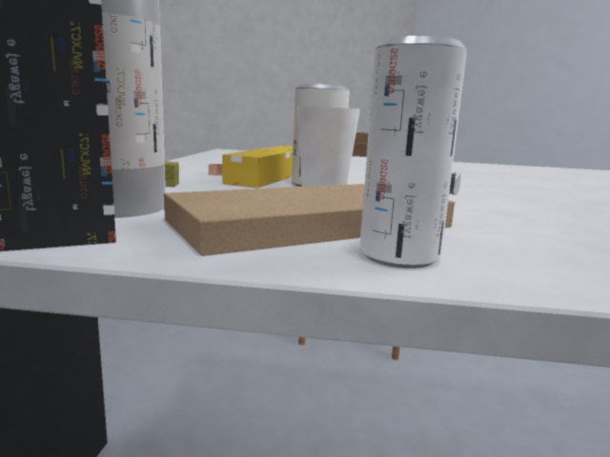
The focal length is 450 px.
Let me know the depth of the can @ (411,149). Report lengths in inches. Looking through the camera, the can @ (411,149) is about 10.2 inches away.
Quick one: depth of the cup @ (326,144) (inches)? Relative to the camera, the cup @ (326,144) sits at a depth of 18.1 inches.
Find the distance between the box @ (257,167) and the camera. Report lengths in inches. Relative to the camera, the box @ (257,167) sits at a depth of 21.0 inches.
